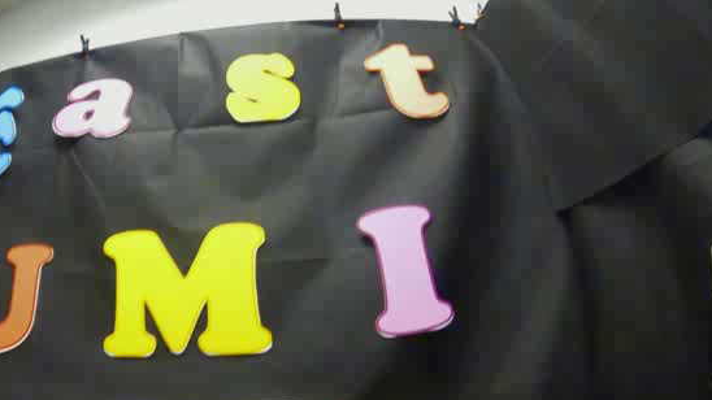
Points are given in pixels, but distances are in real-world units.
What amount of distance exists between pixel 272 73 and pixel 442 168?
482 mm

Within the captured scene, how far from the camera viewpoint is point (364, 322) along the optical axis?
73.4 centimetres

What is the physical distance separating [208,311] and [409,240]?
16.31 inches

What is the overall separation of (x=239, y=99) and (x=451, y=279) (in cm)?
65.1

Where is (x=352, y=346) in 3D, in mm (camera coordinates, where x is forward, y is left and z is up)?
(708, -6, -294)

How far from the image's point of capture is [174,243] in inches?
29.44

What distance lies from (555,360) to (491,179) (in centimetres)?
42.8

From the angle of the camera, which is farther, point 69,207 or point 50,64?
point 50,64

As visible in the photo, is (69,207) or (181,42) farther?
(181,42)

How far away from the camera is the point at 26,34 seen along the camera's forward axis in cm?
126.4

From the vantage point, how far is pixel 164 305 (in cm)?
68.2

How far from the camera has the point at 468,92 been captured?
0.933m

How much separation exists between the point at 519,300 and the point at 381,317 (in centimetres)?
27.8

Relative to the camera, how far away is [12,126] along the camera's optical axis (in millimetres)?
770

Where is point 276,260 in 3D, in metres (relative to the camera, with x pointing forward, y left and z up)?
(0.778, 0.152, -0.132)

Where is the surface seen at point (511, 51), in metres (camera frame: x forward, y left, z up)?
(0.963, -0.430, 0.430)

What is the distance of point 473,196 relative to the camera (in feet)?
2.768

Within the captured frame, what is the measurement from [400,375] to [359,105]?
653mm

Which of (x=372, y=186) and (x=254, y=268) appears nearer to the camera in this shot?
(x=254, y=268)

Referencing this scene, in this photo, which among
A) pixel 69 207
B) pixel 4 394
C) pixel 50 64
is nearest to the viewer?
pixel 4 394

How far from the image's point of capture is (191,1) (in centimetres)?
131.4

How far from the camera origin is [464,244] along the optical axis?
809 millimetres

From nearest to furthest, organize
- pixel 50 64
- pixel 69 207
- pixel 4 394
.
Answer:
pixel 4 394 < pixel 69 207 < pixel 50 64
